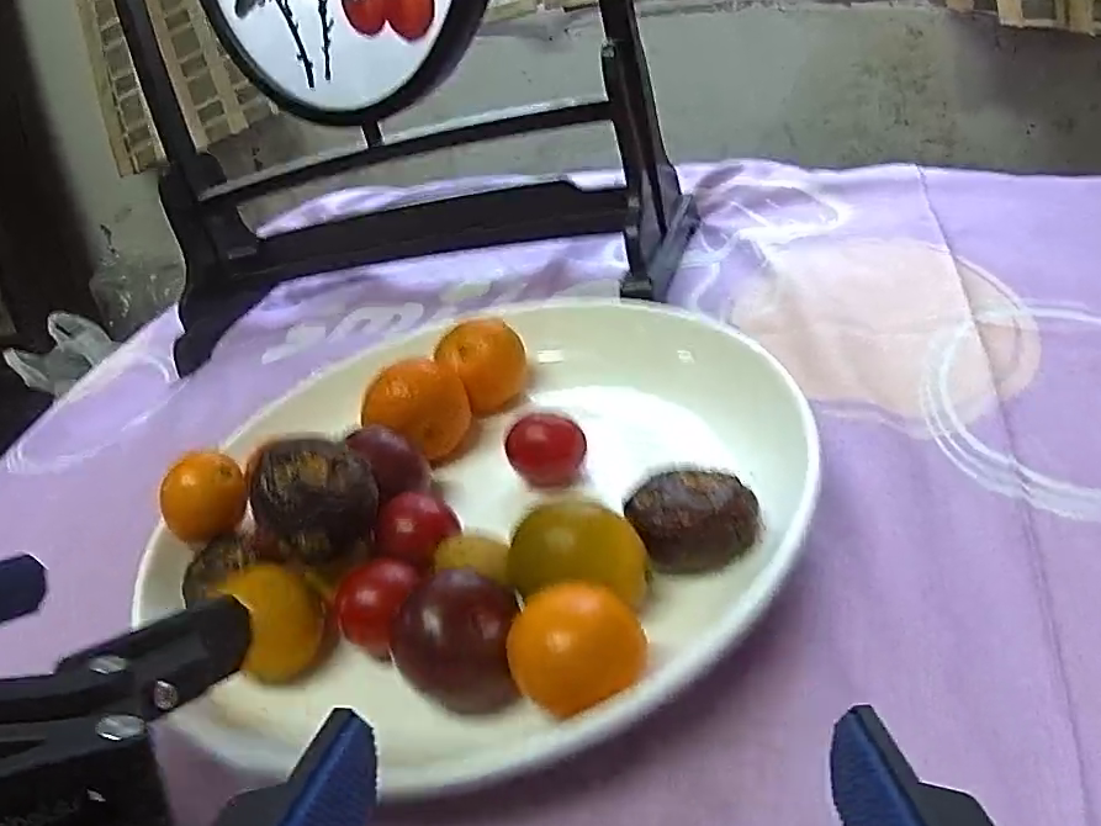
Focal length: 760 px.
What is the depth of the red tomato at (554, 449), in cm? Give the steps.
Actual size ≈ 3.0 cm
Endpoints: (506, 449), (585, 449)
Size in pixels = 585 - 506 = 79 px
Depth = focal length · actual size / size in pixels = 760 · 3.0 / 79 = 28.9 cm
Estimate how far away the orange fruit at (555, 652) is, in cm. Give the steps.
Actual size ≈ 3.4 cm
Endpoints: (512, 675), (633, 614)
Size in pixels = √((633 - 512)² + (675 - 614)²) = 136 px
Depth = focal length · actual size / size in pixels = 760 · 3.4 / 136 = 19.0 cm
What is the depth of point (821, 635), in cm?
22.0
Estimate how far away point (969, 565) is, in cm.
22.5
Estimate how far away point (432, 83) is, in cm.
36.3
